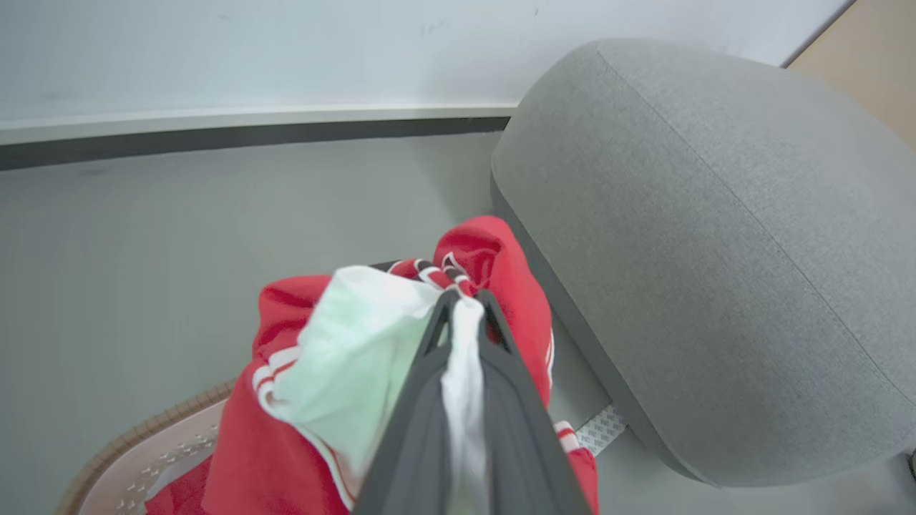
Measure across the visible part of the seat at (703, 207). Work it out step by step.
Actual size ≈ 52.3 cm
Endpoints: (703, 51), (703, 481)
Size in pixels = 481 - 51 = 430 px
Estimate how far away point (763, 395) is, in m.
0.315
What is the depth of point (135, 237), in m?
0.429
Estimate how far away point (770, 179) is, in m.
0.329
